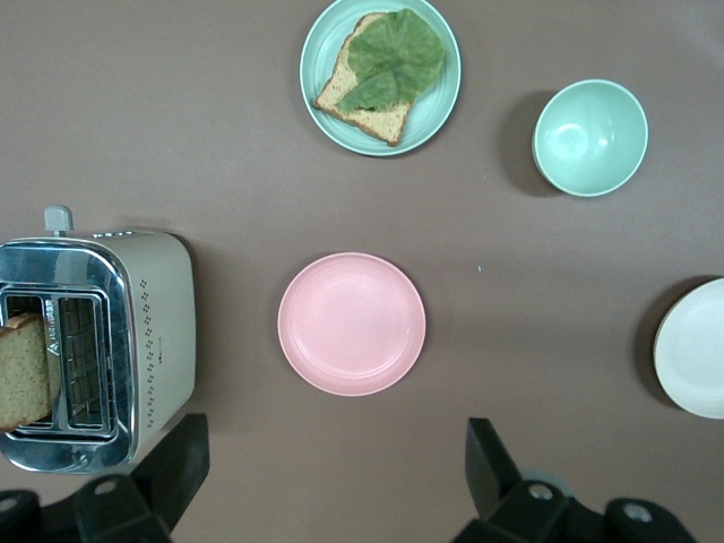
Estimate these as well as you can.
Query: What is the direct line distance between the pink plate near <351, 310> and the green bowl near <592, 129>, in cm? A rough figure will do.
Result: ~39 cm
